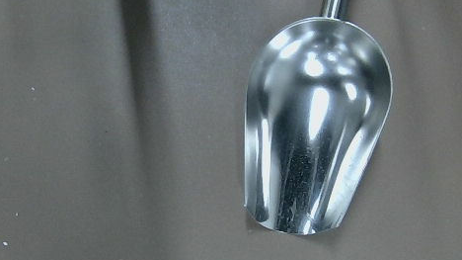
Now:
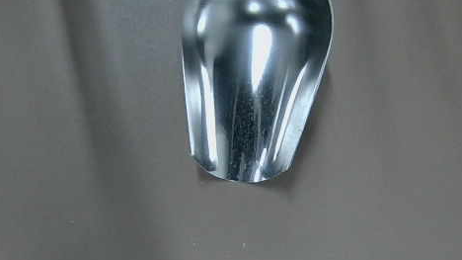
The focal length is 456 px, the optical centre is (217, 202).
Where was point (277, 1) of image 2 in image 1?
[338, 67]
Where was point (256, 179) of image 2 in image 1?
[304, 232]
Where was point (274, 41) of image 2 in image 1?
[332, 103]
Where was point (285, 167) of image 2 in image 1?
[335, 224]
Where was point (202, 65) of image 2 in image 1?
[263, 121]
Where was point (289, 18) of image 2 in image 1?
[348, 84]
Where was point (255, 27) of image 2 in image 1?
[315, 89]
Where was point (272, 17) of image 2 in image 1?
[332, 82]
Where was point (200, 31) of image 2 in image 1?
[264, 88]
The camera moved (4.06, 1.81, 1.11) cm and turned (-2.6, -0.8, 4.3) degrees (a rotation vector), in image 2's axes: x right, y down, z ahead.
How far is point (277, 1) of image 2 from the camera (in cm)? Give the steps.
Same point in image 1: (338, 67)
Lens distortion: small
Without the rotation = (338, 67) rotated by (2.6, 0.8, -4.3) degrees = (335, 34)
Shift in x = 335 − 277 = 58 px
Pixels from centre = 335 − 217 = 118 px
Depth = (focal length × move right − pixels from centre × move ahead) ÷ shift = (456 × 4.06 − 118 × 1.11) ÷ 58 = (1851.36 − 130.98) ÷ 58 = 1720.38 ÷ 58 = 29.7 cm
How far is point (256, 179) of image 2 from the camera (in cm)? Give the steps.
Same point in image 1: (304, 232)
Lens distortion: small
Without the rotation = (304, 232) rotated by (2.6, 0.8, -4.3) degrees = (312, 204)
Shift in x = 312 − 256 = 56 px
Pixels from centre = 312 − 217 = 95 px
Depth = (focal length × move right − pixels from centre × move ahead) ÷ shift = (456 × 4.06 − 95 × 1.11) ÷ 56 = (1851.36 − 105.45) ÷ 56 = 1745.91 ÷ 56 = 31.2 cm
